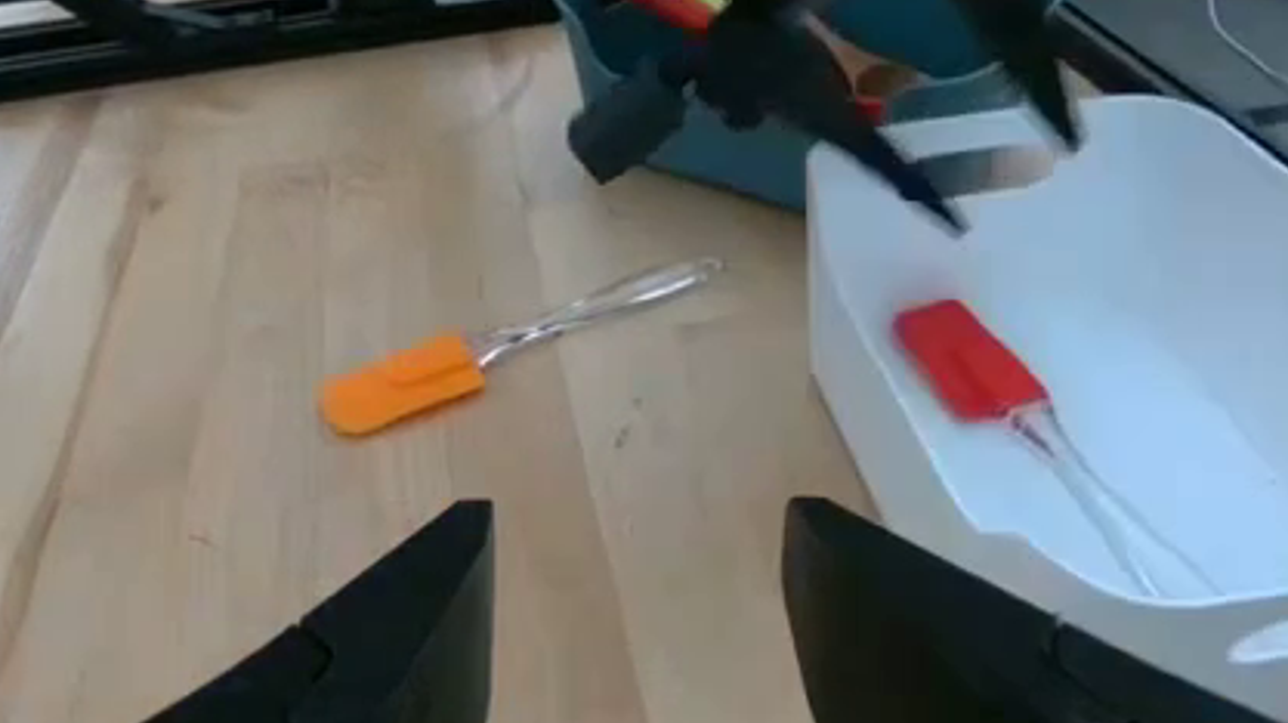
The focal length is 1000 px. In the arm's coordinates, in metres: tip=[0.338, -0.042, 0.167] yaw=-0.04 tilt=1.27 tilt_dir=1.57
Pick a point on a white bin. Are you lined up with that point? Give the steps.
White bin: pixel (1277, 335)
Spot straight below the gripper: below the picture
Gap right in the picture: about 0.199 m
Gap up in the picture: about 0.170 m
Picture right, in the arm's axes = (cos(yaw), sin(yaw)) = (cos(-0.04), sin(-0.04)) = (0.999, -0.040)
Picture up, in the arm's axes = (-sin(yaw), cos(yaw)) = (0.040, 0.999)
Move = gap right * picture right + gap up * picture up = 0.199 * (0.999, -0.040) + 0.170 * (0.040, 0.999) = (0.206, 0.162) m
Goal = tip + move = (0.338, -0.042) + (0.206, 0.162) = (0.544, 0.120) m
Distance to move = sqrt(0.206^2 + 0.162^2) = 0.262 m
Lined up (within 0.02 m)? 0.262 >= 0.02, so no
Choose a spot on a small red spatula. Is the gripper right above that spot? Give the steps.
Small red spatula: pixel (968, 363)
Spot straight below the gripper: below the picture
Gap right in the picture: about 0.121 m
Gap up in the picture: about 0.201 m
Picture right, in the arm's axes = (cos(yaw), sin(yaw)) = (cos(-0.04), sin(-0.04)) = (0.999, -0.040)
Picture up, in the arm's axes = (-sin(yaw), cos(yaw)) = (0.040, 0.999)
Move = gap right * picture right + gap up * picture up = 0.121 * (0.999, -0.040) + 0.201 * (0.040, 0.999) = (0.129, 0.196) m
Goal = tip + move = (0.338, -0.042) + (0.129, 0.196) = (0.467, 0.154) m
Distance to move = sqrt(0.129^2 + 0.196^2) = 0.235 m
Lined up (within 0.02 m)? 0.235 >= 0.02, so no
